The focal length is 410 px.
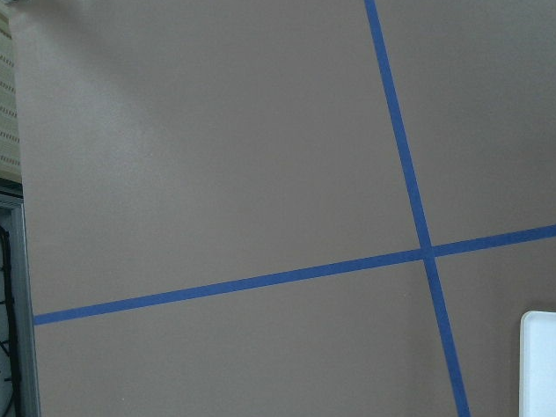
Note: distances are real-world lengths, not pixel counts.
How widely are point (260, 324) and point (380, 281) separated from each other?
11.8cm

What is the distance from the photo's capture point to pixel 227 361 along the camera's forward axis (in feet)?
1.259

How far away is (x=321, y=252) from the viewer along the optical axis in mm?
385

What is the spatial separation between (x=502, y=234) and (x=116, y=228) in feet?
1.211

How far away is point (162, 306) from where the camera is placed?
1.314ft

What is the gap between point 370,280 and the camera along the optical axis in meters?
0.374

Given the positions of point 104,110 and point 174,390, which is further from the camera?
point 104,110

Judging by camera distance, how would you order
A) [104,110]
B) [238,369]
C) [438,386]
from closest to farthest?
[438,386]
[238,369]
[104,110]

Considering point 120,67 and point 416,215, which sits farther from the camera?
point 120,67

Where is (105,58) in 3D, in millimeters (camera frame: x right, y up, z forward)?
(-190, 165, 450)

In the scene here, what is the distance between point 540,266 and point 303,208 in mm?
214

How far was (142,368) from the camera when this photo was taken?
395 millimetres

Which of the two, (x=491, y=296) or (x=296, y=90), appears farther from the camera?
(x=296, y=90)

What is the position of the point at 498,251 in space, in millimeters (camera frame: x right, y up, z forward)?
(195, -38, 361)

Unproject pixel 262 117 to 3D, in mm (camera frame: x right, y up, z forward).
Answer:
(-16, 92, 413)

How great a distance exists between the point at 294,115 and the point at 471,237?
0.661ft

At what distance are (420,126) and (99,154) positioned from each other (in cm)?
32.7

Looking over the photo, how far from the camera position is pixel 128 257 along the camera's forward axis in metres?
0.413

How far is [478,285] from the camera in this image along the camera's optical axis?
36.0cm

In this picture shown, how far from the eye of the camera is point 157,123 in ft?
1.408

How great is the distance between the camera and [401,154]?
1.268 feet

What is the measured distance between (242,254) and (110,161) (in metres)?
0.174

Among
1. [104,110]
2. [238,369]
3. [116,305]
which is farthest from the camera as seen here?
[104,110]
